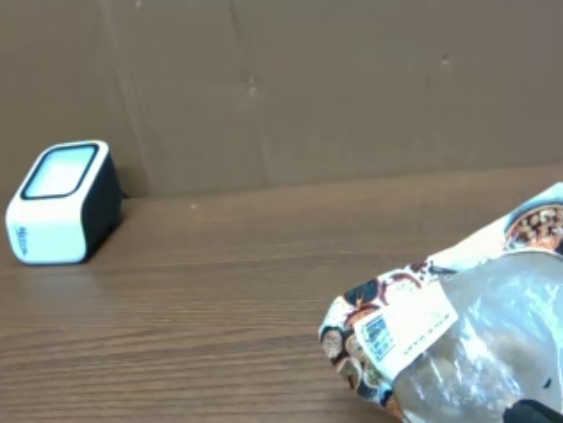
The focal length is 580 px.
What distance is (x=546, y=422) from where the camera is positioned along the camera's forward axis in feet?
0.293

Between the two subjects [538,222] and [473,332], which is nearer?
[473,332]

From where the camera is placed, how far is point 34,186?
0.582m

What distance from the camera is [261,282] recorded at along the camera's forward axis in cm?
48.3

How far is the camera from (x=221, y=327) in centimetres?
43.4

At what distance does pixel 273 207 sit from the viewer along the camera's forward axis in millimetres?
609

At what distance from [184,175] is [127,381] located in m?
0.329

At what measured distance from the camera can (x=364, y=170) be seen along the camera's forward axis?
0.637 m

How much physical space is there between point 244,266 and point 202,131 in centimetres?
20.4

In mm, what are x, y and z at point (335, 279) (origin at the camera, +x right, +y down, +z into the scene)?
(42, 54, 471)

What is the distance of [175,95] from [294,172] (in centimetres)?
15.8

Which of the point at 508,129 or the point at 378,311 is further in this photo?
the point at 508,129

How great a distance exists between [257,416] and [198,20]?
0.410 metres

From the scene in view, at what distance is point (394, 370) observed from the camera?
27.5 cm

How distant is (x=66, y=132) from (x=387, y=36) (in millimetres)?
387

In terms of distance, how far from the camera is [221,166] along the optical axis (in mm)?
665

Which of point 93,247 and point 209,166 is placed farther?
point 209,166

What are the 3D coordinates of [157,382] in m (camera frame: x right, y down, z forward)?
(-0.085, 0.117, 0.389)

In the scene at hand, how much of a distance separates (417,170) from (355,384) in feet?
1.191

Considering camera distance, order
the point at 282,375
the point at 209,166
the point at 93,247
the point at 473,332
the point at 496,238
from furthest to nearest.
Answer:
the point at 209,166
the point at 93,247
the point at 282,375
the point at 496,238
the point at 473,332

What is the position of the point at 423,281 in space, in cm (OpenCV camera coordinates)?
(7.1, 3.5, 30.3)

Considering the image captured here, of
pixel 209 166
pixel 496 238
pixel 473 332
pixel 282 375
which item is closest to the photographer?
pixel 473 332

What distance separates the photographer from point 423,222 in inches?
20.91
